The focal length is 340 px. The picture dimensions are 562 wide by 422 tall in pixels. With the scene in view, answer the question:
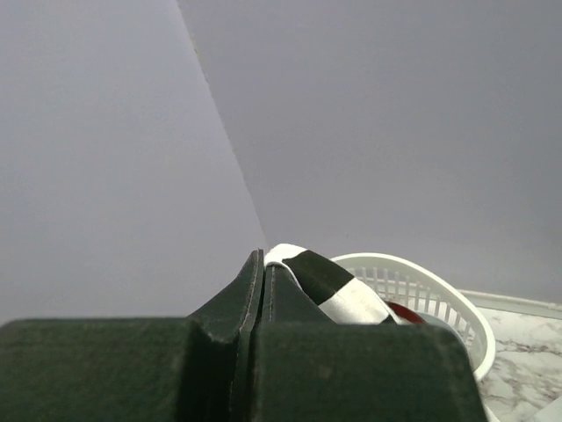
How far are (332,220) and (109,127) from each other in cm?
47.8

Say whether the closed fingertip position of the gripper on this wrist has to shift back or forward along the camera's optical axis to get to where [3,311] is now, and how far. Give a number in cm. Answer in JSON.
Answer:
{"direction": "forward", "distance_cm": 20.0}

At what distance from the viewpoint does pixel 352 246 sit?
796 millimetres

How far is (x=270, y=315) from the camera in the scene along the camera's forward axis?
0.080 metres

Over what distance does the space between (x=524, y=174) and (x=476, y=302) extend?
309 millimetres

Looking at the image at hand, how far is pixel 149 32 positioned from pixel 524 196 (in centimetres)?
65.5

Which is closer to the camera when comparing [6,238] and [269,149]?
[6,238]

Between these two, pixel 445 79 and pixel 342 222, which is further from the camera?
pixel 342 222

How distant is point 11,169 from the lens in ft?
1.152

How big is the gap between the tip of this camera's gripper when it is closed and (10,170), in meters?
0.346

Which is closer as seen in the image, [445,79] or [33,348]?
[33,348]

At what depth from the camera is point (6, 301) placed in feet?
1.152

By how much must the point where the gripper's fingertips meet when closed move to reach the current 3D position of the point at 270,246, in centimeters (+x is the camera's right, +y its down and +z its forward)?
(-2.8, 6.3, 75.6)

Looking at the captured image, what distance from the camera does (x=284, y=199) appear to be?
30.53 inches

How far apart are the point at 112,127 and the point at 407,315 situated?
574 millimetres

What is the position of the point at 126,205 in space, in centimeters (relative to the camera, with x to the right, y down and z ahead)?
(-22.3, -1.4, 48.4)

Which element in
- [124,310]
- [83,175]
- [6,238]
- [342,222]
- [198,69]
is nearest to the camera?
[6,238]

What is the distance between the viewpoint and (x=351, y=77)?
0.547 metres

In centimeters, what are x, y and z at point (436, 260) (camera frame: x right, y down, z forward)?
(32.9, 9.7, 73.2)

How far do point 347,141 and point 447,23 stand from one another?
23.5 centimetres

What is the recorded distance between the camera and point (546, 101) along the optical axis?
0.474 m

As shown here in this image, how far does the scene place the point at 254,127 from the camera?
0.676 metres

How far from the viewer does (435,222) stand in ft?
2.204

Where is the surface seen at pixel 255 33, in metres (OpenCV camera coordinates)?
(-0.046, -0.293, 0.552)

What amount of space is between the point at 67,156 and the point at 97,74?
0.382 ft

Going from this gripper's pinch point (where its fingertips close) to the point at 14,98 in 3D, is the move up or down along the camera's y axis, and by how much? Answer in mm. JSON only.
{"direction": "up", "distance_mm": 140}

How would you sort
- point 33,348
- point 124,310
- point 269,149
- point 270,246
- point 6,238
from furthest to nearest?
point 270,246, point 269,149, point 124,310, point 6,238, point 33,348
